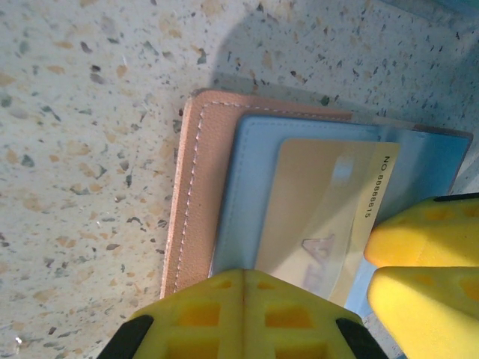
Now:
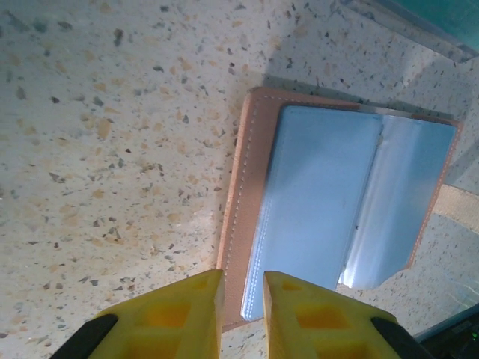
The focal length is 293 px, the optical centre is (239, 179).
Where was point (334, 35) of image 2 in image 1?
[272, 8]
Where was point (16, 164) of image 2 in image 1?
out of view
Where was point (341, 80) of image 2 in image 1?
[292, 73]
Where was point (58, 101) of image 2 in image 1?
out of view
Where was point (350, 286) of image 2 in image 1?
hidden
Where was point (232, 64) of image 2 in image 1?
[96, 68]
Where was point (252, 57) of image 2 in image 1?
[132, 52]
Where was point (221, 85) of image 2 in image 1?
[82, 102]
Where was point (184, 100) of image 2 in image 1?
[16, 133]
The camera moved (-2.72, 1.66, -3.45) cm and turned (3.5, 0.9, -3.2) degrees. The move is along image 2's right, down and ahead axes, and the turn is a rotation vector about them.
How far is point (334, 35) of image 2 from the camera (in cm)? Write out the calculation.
Same point in image 1: (272, 8)
Lens distortion: small
With the camera's turn undone = (272, 8) rotated by (-3.5, -0.9, 3.2) degrees = (275, 33)
Parallax in x = 275 - 334 = -59 px
Pixels from centre = 275 - 239 = 36 px
Depth = (focal length · move right - pixels from centre · move ahead) / parallax = (293 · (-2.72) - 36 · (-3.45)) / (-59) = (-796.96 - (-124.2)) / (-59) = -672.76 / (-59) = 11.4 cm
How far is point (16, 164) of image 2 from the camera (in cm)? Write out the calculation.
Same point in image 1: out of view, so can't triangulate
Depth ≈ 7.4 cm
